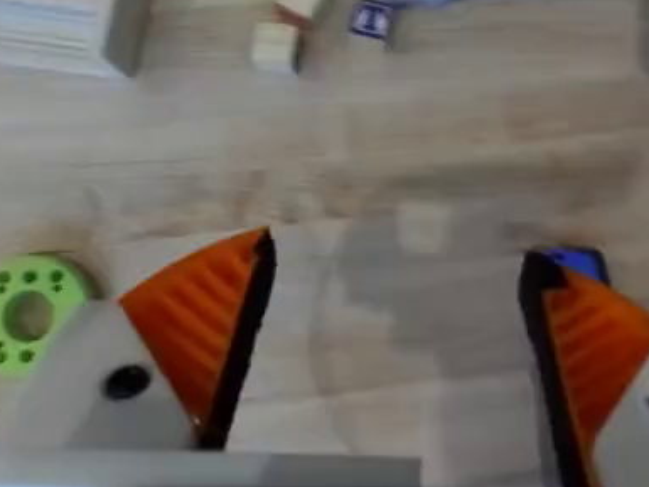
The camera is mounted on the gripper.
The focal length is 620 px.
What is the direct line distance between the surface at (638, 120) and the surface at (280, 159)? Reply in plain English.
Going straight from the surface at (638, 120) to the surface at (280, 159) covers 11.4 inches.
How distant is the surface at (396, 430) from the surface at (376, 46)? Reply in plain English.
The segment joining the surface at (376, 46) and the surface at (396, 430) has a length of 11.9 inches.
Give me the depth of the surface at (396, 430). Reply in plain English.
The surface at (396, 430) appears at a camera distance of 18.8 inches.
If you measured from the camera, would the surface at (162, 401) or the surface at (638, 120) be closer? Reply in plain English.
In the depth comparison of the surface at (162, 401) and the surface at (638, 120), the closer one is the surface at (162, 401).
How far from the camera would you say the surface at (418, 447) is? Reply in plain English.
Along the camera's viewing axis, the surface at (418, 447) is 18.7 inches out.
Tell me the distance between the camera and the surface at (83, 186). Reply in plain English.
The surface at (83, 186) appears at a camera distance of 19.7 inches.
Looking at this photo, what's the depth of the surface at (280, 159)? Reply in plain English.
The surface at (280, 159) sits 19.3 inches from the camera.
